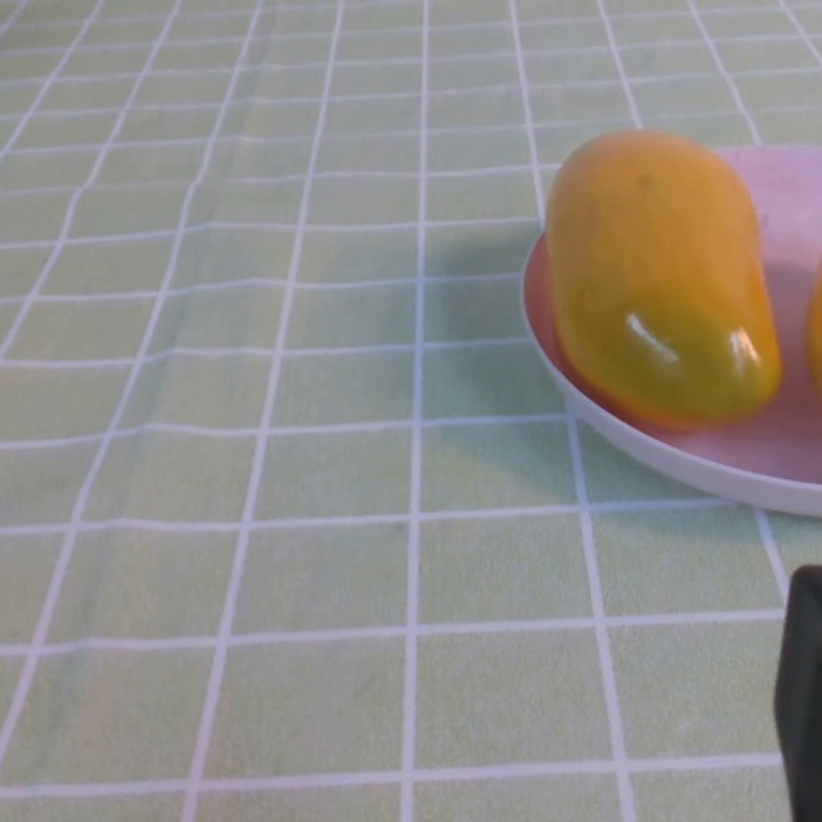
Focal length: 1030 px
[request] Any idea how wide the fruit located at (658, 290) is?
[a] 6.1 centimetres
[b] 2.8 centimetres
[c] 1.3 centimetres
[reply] [a] 6.1 centimetres
